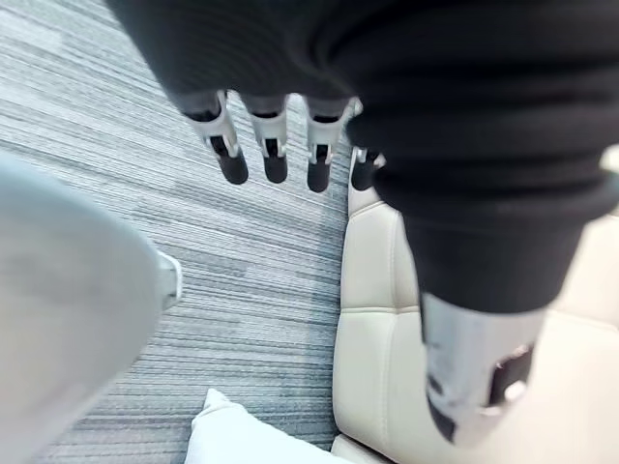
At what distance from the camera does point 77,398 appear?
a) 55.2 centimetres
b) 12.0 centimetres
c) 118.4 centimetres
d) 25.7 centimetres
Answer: b
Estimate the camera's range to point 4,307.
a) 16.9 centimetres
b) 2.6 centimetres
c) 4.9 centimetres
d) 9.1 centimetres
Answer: d
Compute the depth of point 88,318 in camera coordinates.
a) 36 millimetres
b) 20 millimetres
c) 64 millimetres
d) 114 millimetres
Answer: d
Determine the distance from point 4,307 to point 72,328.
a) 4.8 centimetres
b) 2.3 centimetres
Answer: b
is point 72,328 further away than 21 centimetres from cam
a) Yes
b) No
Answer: b
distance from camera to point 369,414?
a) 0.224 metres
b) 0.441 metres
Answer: b
